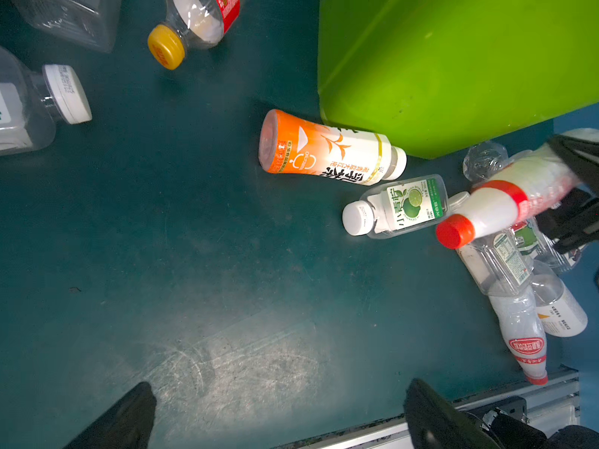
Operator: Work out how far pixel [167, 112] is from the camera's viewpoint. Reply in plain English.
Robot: Its depth is about 26.1 cm.
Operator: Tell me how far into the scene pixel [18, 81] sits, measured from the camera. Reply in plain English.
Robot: Approximately 17.9 cm.
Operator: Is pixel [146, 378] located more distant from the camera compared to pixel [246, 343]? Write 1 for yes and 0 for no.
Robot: 0
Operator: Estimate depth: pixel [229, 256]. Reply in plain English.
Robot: Approximately 27.4 cm.
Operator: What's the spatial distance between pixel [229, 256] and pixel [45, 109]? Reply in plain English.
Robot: Just about 19.0 cm.
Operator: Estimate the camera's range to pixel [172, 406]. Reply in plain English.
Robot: Pixel [172, 406] sits about 23.3 cm away.
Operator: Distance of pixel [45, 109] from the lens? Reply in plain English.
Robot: Close to 19.0 cm.
